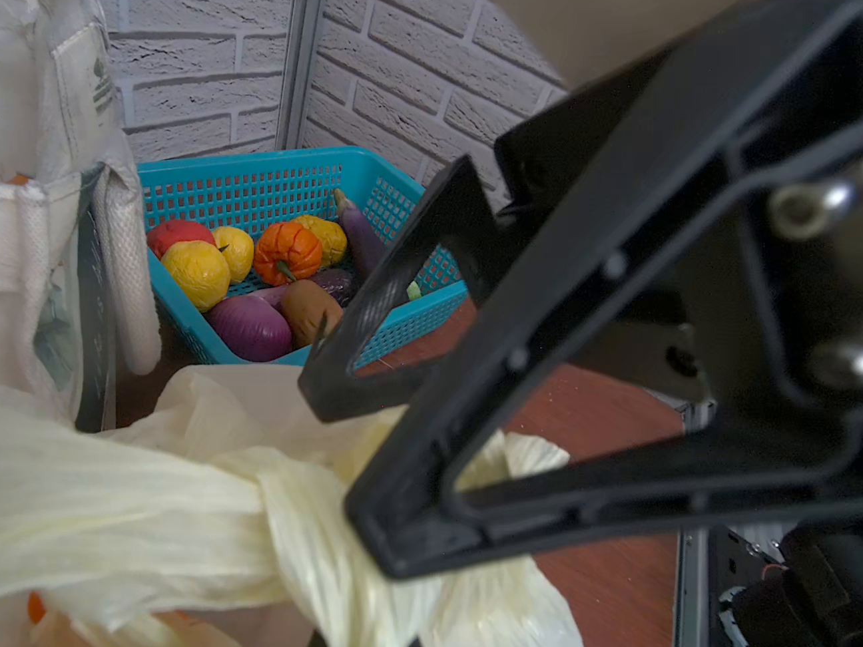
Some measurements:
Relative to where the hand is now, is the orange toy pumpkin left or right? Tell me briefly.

Relative to my fingers, the orange toy pumpkin is on my left.

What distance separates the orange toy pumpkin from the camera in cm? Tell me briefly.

The orange toy pumpkin is at a depth of 48.4 cm.

